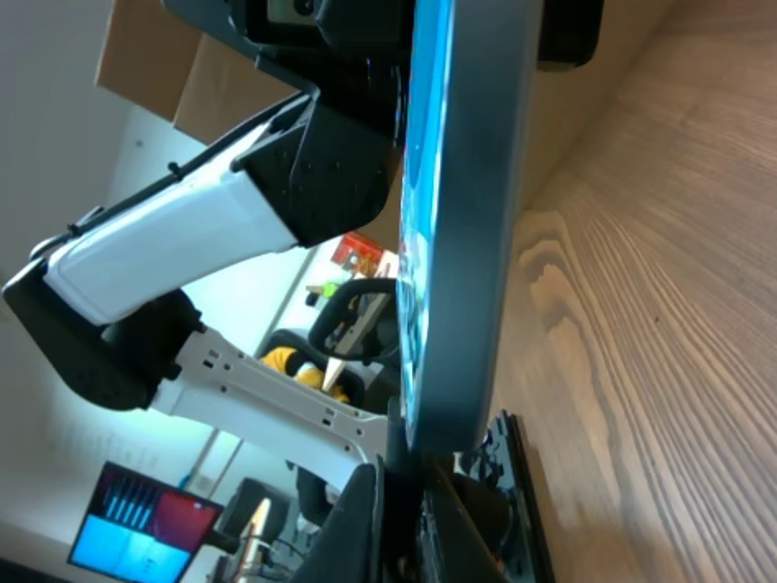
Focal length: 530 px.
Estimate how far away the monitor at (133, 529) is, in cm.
146.1
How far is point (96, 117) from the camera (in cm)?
231.8
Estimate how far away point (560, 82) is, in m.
0.81
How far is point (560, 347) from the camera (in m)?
0.61
